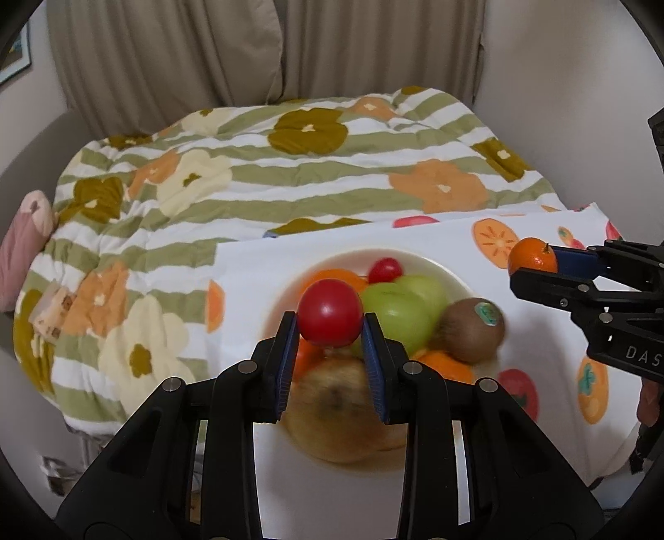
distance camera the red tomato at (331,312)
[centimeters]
Estimated at 10.6 centimeters.
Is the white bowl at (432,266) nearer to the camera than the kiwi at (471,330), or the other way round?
The kiwi.
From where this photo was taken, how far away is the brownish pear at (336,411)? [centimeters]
About 12.4 centimeters from the camera.
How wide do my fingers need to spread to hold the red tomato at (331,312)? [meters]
Close to 0.030 meters.
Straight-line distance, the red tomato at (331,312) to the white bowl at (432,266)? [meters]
Just about 0.151 meters.
